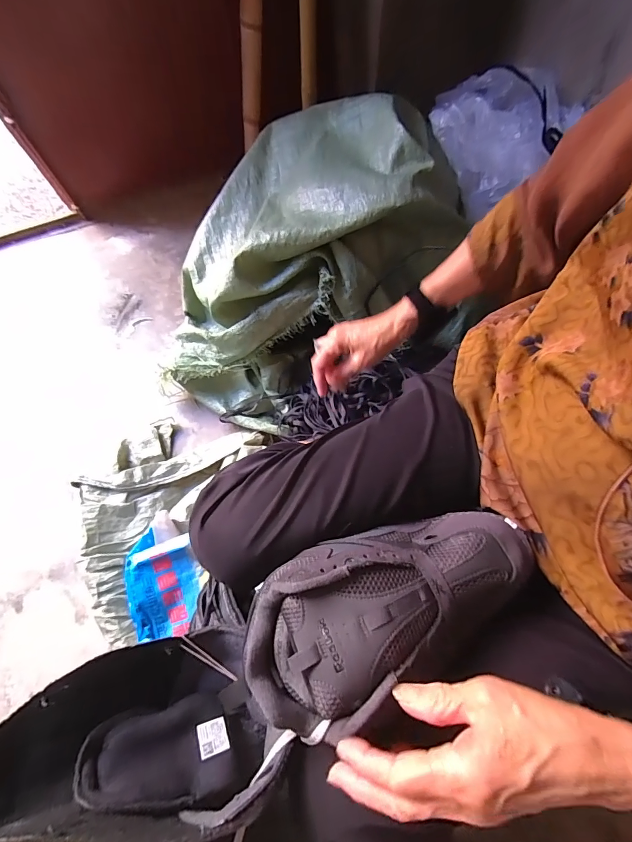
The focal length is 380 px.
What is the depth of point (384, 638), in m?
0.27
